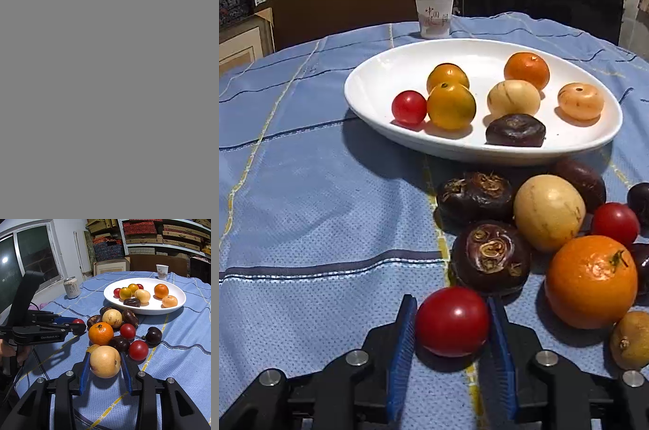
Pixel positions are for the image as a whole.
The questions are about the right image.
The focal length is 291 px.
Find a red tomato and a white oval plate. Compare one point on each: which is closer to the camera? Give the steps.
Red tomato: pixel (453, 321), depth ~ 10.6 cm
White oval plate: pixel (380, 87), depth ~ 25.1 cm
Depths: 10.6 < 25.1
Closer: red tomato
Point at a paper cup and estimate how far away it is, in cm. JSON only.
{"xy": [434, 17], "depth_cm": 40.5}
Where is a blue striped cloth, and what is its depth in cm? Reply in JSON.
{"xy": [290, 205], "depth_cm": 17.9}
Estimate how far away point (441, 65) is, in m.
0.223
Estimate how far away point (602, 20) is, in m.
1.148
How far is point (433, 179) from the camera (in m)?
0.194
